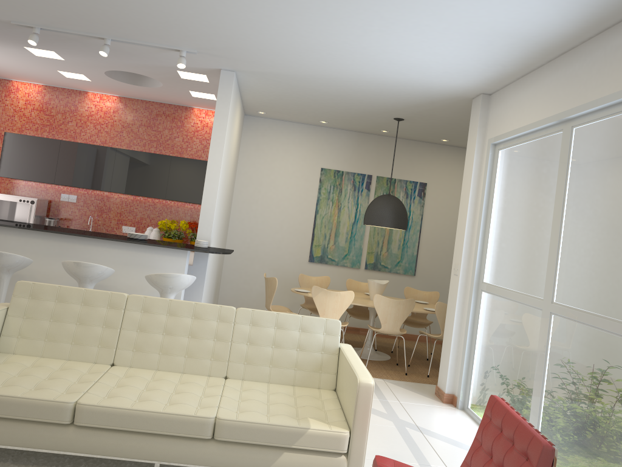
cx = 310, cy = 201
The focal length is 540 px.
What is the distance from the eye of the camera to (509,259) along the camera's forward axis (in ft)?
15.7

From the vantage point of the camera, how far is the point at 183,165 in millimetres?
8056

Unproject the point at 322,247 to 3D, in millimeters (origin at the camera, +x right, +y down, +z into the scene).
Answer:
(178, 719, 8507)

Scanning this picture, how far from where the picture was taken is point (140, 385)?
3.42 m

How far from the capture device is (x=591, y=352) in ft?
11.4

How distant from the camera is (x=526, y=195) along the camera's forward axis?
4.64m

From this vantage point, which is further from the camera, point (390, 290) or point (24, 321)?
point (390, 290)

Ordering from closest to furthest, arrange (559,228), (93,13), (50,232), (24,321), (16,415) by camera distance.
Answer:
(16,415) → (24,321) → (559,228) → (93,13) → (50,232)

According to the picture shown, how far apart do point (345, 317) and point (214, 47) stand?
4878 millimetres

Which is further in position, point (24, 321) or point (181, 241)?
point (181, 241)

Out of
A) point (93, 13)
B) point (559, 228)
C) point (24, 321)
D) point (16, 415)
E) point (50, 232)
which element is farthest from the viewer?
point (50, 232)

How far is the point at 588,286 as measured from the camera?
11.7ft

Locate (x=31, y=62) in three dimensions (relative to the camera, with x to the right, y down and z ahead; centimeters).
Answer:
(-361, -180, 695)

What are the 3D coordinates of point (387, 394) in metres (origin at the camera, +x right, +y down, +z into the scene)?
(0.78, 1.96, 5.45)

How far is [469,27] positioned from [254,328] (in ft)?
8.91

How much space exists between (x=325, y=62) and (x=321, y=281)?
11.8 ft

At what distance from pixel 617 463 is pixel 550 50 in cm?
291

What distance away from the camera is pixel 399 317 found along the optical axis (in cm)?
639

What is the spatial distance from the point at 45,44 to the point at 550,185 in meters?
5.41

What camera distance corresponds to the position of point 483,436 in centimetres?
279

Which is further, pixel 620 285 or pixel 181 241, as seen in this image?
pixel 181 241

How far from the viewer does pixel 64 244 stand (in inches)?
205

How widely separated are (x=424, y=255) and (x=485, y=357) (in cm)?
372
